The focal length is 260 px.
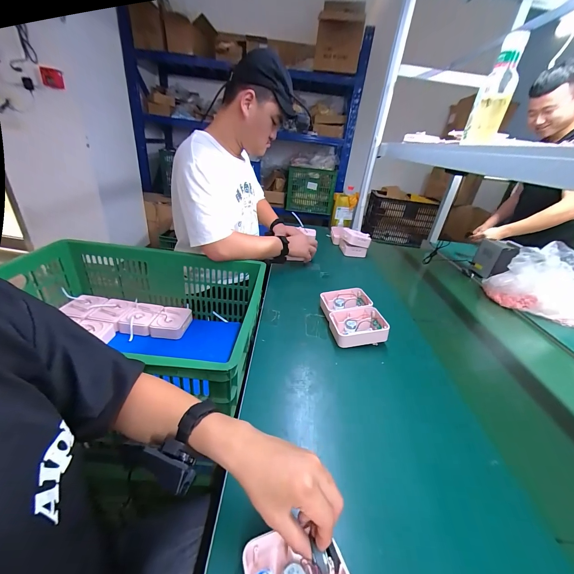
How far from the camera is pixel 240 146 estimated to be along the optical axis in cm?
93.7

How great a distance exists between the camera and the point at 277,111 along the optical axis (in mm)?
822

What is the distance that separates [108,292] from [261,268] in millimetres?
546

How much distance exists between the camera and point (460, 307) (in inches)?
40.92

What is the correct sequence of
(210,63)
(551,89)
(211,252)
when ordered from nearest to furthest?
(211,252)
(551,89)
(210,63)

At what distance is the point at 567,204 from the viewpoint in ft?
3.593

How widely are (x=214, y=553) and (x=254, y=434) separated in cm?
13.7

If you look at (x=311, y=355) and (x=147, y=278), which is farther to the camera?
(x=147, y=278)

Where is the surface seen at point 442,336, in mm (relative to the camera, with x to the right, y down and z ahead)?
(422, 135, 714)

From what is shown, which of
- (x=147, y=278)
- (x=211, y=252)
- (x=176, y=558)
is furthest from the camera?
(x=147, y=278)

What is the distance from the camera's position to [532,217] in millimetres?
1173

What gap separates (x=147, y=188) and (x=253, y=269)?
2248 mm

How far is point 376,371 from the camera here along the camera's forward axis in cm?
57.6

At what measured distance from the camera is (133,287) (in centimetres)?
91.2

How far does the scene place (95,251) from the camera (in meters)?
0.847

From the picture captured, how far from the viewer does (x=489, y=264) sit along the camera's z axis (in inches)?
41.51

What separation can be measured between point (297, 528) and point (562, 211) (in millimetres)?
1544

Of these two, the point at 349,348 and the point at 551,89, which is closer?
the point at 349,348

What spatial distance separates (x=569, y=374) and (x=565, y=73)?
1278 mm

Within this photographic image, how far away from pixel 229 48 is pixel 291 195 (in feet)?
3.991

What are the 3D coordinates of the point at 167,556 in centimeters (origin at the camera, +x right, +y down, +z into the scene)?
(-18.9, 42.8, 41.6)

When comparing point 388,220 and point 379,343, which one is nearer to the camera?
point 379,343

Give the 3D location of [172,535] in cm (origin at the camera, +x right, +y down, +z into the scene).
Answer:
(-19.2, 41.6, 43.9)
